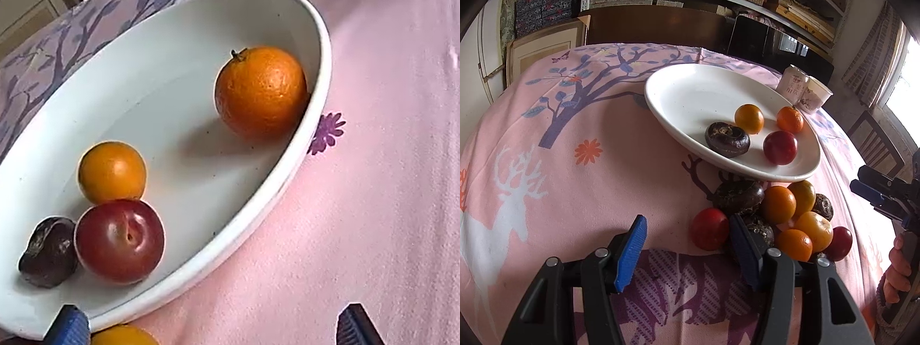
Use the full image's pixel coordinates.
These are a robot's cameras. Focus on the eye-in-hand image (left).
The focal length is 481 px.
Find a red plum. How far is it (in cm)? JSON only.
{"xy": [121, 241], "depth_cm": 20.2}
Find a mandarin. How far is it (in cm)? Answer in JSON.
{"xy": [261, 91], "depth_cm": 21.1}
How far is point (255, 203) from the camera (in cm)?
17.6
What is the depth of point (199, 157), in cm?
26.0
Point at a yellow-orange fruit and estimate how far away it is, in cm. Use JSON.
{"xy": [113, 171], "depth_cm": 24.6}
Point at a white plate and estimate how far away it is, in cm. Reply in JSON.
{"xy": [150, 97], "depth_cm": 33.2}
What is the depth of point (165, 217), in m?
0.247
